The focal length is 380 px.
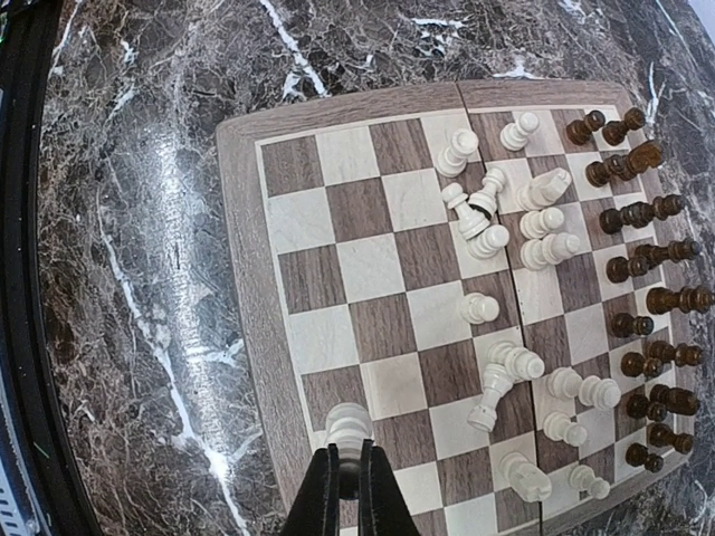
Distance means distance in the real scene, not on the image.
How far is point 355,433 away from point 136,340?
0.17 meters

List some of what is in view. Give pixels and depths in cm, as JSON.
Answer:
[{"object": "board", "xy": [336, 280], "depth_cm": 19.0}]

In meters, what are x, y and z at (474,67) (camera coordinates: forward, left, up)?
(0.233, -0.089, 0.141)

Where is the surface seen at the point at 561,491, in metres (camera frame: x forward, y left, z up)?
(0.179, -0.129, -0.134)

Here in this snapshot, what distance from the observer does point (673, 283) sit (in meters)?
0.20

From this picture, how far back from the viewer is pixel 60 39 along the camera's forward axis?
231 millimetres

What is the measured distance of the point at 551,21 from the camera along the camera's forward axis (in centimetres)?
24.1

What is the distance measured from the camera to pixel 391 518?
0.202 feet

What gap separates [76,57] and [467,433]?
0.39 m

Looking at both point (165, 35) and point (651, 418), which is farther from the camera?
point (165, 35)

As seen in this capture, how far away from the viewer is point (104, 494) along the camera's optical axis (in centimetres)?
19.5

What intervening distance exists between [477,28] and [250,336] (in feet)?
0.87

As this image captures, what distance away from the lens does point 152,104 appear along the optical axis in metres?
0.22

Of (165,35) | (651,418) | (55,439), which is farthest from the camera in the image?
(165,35)

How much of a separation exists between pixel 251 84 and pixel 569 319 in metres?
0.24

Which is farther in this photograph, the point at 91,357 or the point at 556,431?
the point at 91,357

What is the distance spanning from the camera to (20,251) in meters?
0.21

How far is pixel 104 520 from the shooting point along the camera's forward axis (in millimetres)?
193
